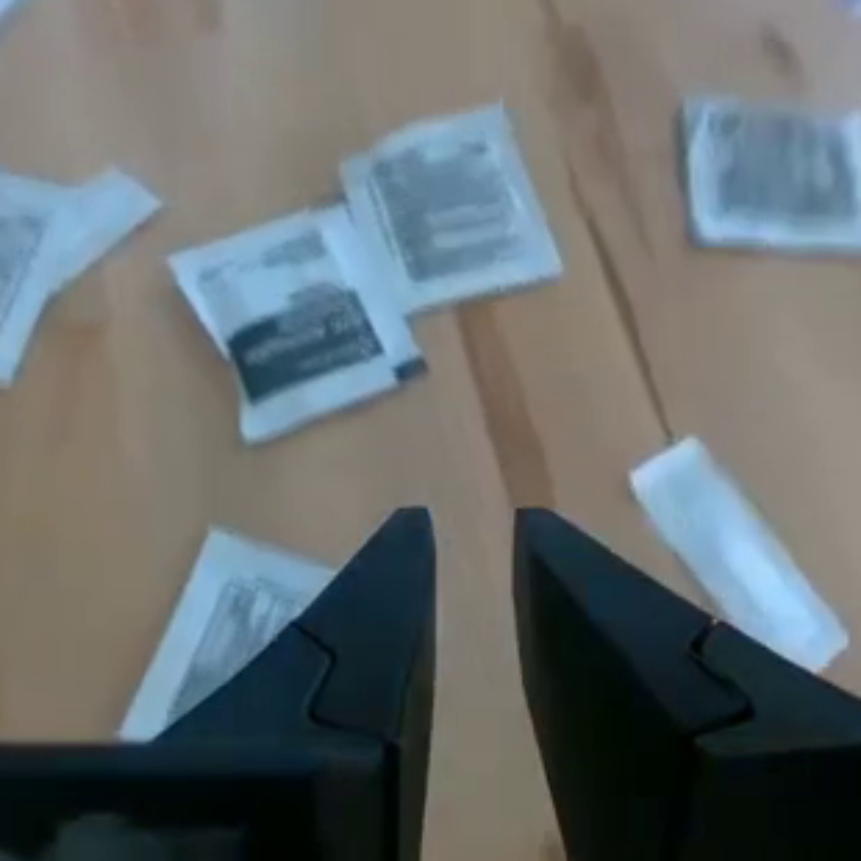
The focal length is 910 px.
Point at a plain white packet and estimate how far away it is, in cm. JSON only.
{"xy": [717, 534], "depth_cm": 21.8}
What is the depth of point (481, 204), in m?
0.251
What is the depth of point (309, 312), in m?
0.233
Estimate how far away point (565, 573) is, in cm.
8.7
